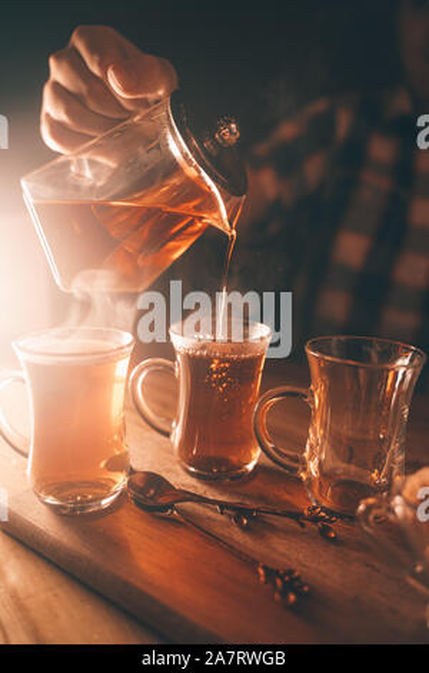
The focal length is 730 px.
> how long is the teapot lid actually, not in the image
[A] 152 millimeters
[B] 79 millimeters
[B] 79 millimeters
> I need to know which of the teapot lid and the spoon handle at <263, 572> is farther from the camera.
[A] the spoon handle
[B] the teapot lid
[B] the teapot lid
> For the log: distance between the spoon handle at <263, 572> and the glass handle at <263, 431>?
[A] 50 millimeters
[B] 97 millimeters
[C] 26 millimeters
[B] 97 millimeters
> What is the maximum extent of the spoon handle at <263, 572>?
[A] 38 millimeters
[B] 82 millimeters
[B] 82 millimeters
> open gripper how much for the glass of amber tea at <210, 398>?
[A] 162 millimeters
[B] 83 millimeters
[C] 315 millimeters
[B] 83 millimeters
